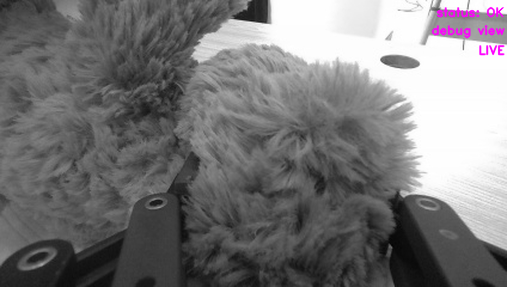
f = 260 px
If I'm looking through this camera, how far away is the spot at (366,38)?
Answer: 43.9 centimetres
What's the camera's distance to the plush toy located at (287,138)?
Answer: 7.3 centimetres
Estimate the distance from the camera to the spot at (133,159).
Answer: 9.9 centimetres
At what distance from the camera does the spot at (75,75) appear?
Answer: 10.9 centimetres
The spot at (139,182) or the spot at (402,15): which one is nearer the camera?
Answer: the spot at (139,182)
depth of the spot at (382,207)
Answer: 6.9 centimetres
